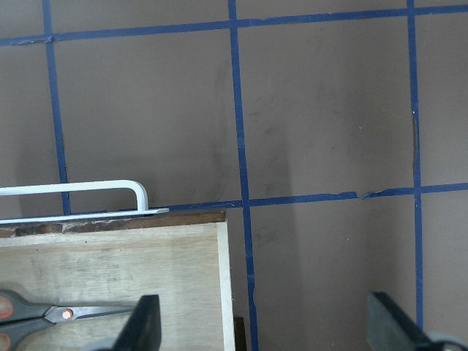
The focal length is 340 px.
- Give the lateral move that would center the gripper on the scissors at (x=23, y=318). Use inches.
- Left by 9.2 inches.
- depth of the scissors at (x=23, y=318)
Use inches.
- 13.7 inches.
- Looking at the wrist camera feed, what's the up/down separation between the scissors at (x=23, y=318) and the gripper's pointing line? Use inches.
- Down by 4.2 inches.
